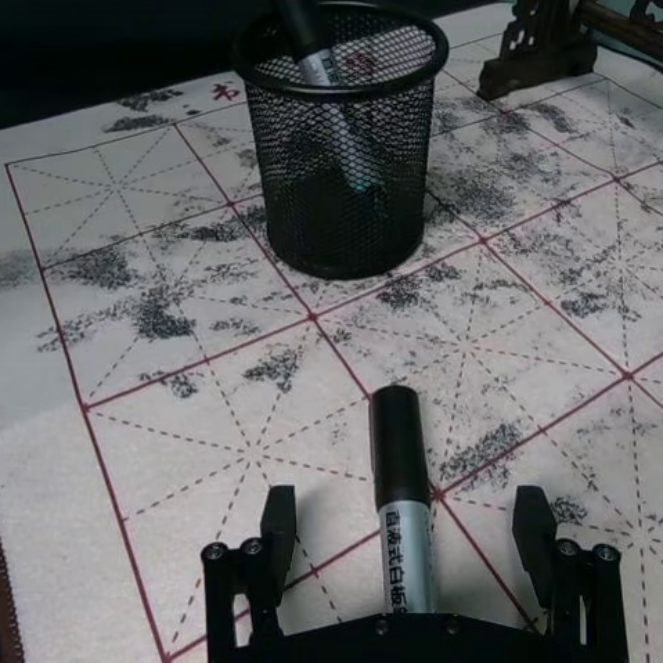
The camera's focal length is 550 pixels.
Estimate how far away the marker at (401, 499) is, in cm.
18.3
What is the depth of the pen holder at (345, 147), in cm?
23.4
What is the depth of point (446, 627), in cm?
10.3
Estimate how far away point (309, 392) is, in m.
0.224
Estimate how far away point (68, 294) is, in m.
0.258
